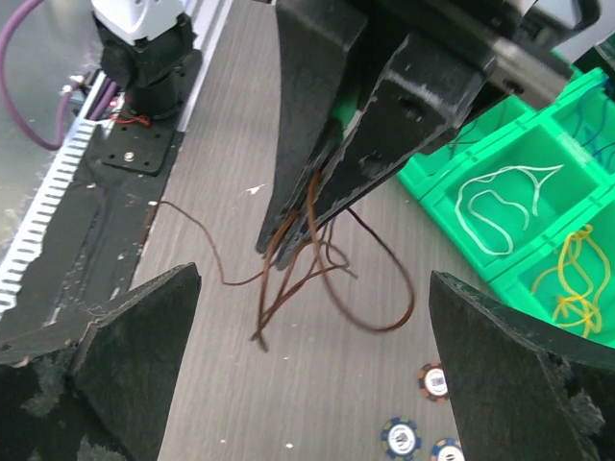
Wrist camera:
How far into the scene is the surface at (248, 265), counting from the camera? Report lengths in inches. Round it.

Approximately 18 inches.

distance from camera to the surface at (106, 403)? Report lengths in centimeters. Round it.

Estimated at 9 centimeters.

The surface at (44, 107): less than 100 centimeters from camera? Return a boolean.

true

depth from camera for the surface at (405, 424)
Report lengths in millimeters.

411 millimeters or so.

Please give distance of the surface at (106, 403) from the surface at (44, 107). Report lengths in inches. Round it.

Looks like 21 inches.

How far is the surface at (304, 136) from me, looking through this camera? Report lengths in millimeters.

Somewhere near 139 millimeters.

